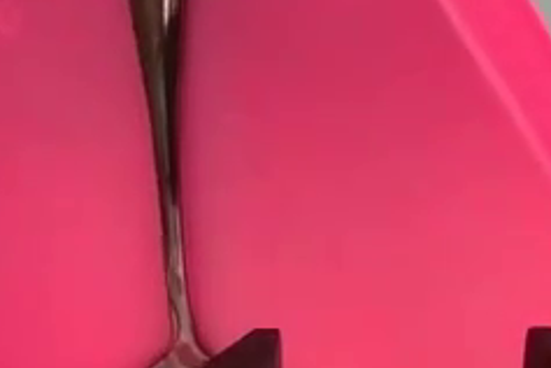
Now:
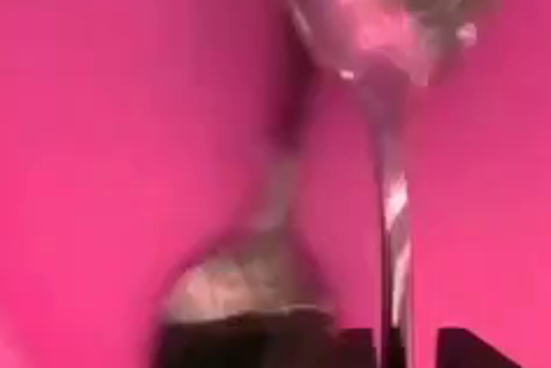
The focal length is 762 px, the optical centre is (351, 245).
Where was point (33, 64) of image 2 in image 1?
out of view
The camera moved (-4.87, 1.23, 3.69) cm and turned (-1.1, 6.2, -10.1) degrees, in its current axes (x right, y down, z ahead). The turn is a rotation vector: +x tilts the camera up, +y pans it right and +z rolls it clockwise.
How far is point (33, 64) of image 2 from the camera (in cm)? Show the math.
In image 1: out of view, so can't triangulate
Depth by eye: about 14.0 cm
